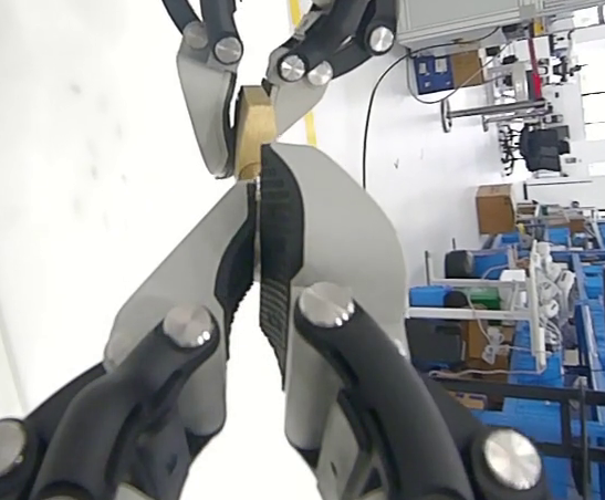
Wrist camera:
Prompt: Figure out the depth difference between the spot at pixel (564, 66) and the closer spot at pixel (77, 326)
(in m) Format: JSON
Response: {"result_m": 5.9}

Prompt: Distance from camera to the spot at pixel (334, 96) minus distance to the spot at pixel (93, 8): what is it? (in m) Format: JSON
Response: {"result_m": 2.3}

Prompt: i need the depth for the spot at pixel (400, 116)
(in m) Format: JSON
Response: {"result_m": 3.7}

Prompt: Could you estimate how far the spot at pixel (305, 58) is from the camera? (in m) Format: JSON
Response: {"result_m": 0.2}

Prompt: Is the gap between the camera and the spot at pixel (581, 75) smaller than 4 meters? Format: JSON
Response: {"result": false}

